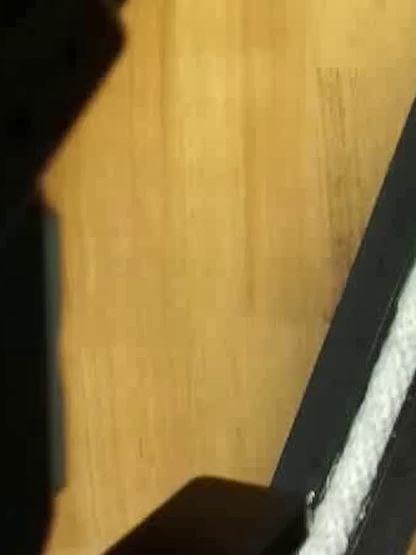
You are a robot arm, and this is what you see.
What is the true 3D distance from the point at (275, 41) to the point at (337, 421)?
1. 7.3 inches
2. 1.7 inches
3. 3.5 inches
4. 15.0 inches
1.
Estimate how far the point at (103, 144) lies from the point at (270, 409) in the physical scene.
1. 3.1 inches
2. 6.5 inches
2.
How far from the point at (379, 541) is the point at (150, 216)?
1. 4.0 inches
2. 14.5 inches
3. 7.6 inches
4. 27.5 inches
3.
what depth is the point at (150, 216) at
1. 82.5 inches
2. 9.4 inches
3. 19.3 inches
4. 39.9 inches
3.
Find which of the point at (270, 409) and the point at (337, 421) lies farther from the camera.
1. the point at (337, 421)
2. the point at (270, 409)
2.
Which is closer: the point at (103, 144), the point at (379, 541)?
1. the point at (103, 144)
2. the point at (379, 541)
2.
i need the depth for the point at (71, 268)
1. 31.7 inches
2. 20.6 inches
2.
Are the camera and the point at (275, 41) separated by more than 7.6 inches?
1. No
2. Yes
2.
